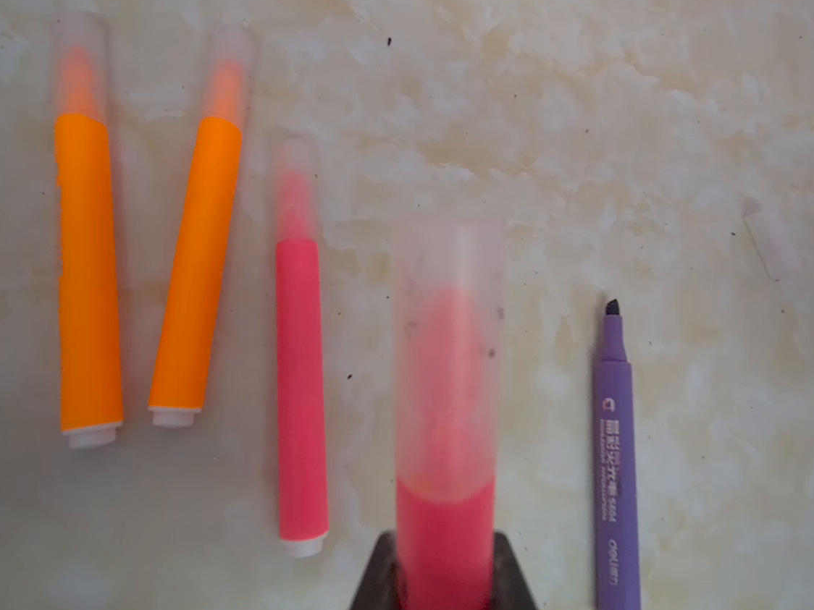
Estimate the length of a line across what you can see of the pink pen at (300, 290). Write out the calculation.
Real size ≈ 14.2 cm
Edge pixels: (298, 137), (304, 556)
Size in the image = √((304 - 298)² + (556 - 137)²) = 419 px
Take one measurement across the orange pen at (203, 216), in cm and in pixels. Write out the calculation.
Real size ≈ 14.3 cm
Edge pixels: (173, 426), (232, 26)
Size in the image = √((232 - 173)² + (426 - 26)²) = 404 px
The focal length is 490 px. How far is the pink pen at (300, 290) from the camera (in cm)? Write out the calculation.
Distance from the camera = focal length × real size / size in the image = 490 × 14.2 / 419 = 16.6 cm
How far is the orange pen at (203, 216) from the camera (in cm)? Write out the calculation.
Distance from the camera = focal length × real size / size in the image = 490 × 14.3 / 404 = 17.3 cm
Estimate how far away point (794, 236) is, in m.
0.276
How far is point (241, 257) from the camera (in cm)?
17.7
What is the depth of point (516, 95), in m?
0.233
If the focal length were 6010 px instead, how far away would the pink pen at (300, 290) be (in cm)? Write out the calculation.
Distance from the camera = focal length × real size / size in the image = 6010 × 14.2 / 419 = 203.7 cm
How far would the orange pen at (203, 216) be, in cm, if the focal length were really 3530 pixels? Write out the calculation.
Distance from the camera = focal length × real size / size in the image = 3530 × 14.3 / 404 = 124.9 cm
